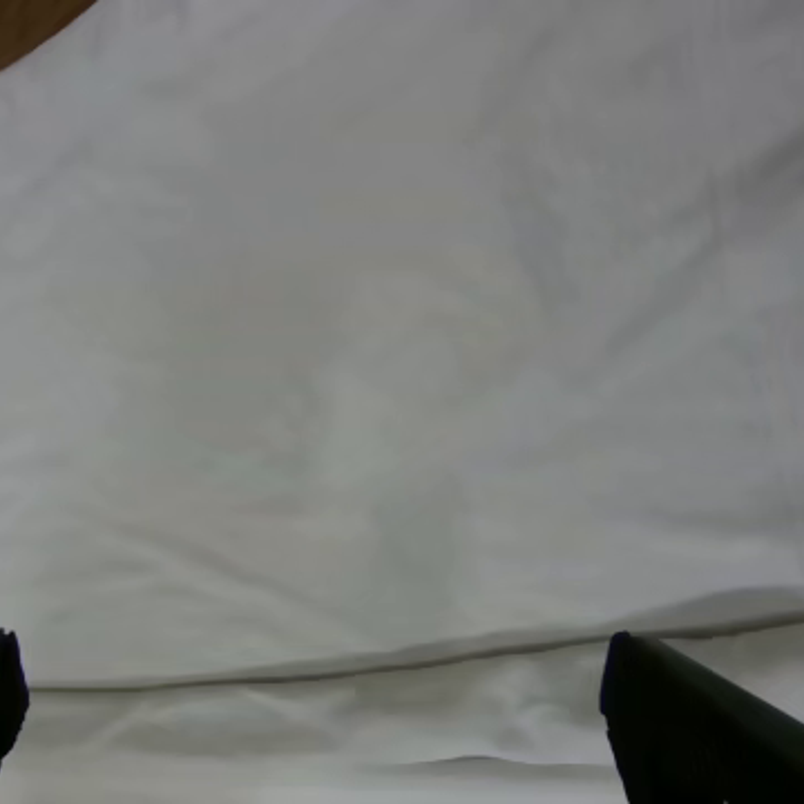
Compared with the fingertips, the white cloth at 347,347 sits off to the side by 1 cm right.
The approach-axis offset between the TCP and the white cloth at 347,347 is 15 cm.
